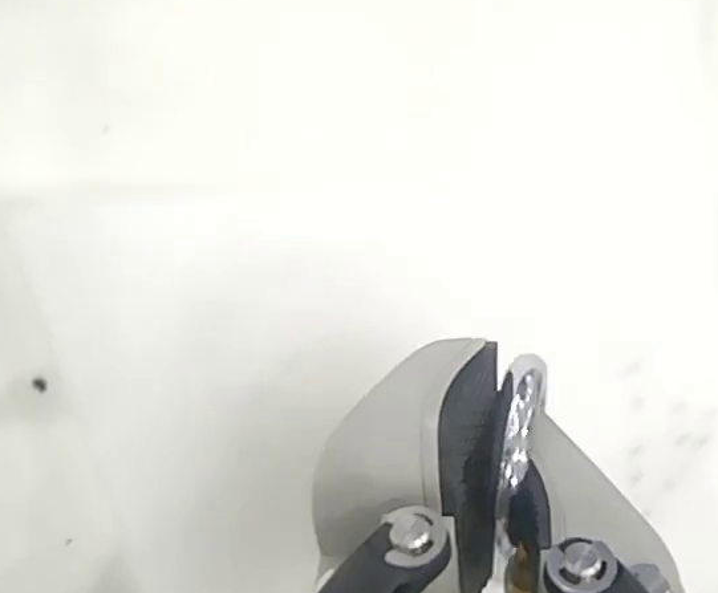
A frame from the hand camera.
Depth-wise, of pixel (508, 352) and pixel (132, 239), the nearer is pixel (132, 239).
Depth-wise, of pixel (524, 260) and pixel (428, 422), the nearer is pixel (428, 422).
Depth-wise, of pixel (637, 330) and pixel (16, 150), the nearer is pixel (16, 150).
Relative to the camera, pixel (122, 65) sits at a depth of 125 millimeters.
